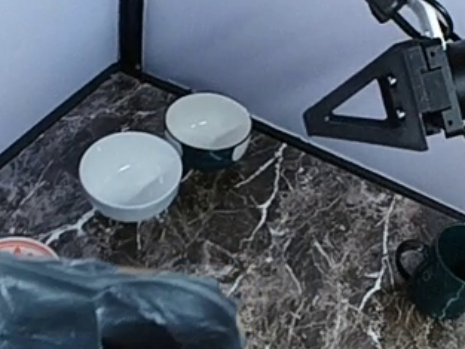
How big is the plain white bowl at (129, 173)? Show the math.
True size ≈ 11.4 cm
Opposite edges: (80, 177), (180, 177)
Size in the image = 180 − 80 = 100 px
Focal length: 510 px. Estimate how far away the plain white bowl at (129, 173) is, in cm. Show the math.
Distance = focal length × true size ÷ size in the image = 510 × 11.4 ÷ 100 = 58.1 cm
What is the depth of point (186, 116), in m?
0.667
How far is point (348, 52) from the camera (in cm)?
67.9
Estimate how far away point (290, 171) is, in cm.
68.7
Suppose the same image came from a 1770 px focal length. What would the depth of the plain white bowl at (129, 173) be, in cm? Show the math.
Distance = focal length × true size ÷ size in the image = 1770 × 11.4 ÷ 100 = 201.8 cm
